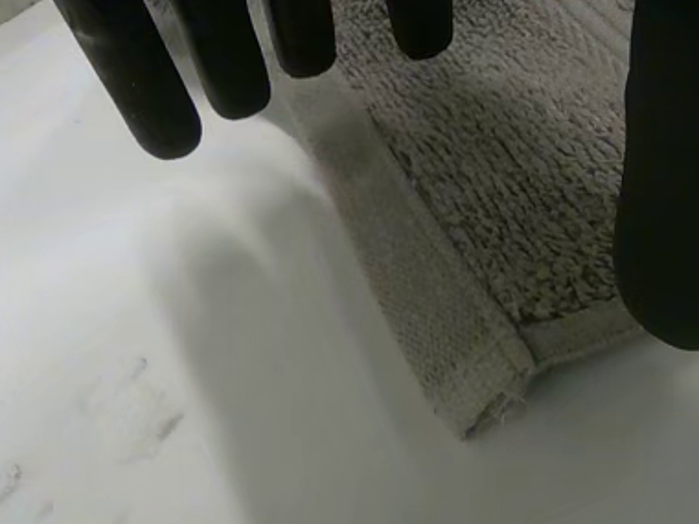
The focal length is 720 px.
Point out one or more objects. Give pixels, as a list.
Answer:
- towel [521, 171]

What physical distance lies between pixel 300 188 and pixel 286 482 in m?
0.086

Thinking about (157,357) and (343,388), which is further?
(157,357)

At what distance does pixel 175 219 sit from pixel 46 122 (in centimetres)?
16.5

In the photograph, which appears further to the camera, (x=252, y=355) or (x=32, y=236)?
(x=32, y=236)

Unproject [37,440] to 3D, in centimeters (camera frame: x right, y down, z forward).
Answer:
(-6.9, 4.0, 16.9)

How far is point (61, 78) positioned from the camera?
0.385 meters

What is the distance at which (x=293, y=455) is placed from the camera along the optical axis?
0.131 m

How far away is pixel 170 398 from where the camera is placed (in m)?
0.158

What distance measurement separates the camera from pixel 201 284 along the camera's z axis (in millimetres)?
182

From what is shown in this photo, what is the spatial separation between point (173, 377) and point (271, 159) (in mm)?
76

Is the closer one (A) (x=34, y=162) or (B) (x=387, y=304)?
(B) (x=387, y=304)

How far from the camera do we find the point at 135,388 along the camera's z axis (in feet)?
0.541

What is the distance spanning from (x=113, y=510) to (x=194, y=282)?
2.35 inches

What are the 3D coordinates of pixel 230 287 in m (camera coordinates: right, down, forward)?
(-0.028, 0.006, 0.175)

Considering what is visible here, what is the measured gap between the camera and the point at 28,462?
16.4 cm

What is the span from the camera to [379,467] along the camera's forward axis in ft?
0.401

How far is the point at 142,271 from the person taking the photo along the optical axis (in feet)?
0.657
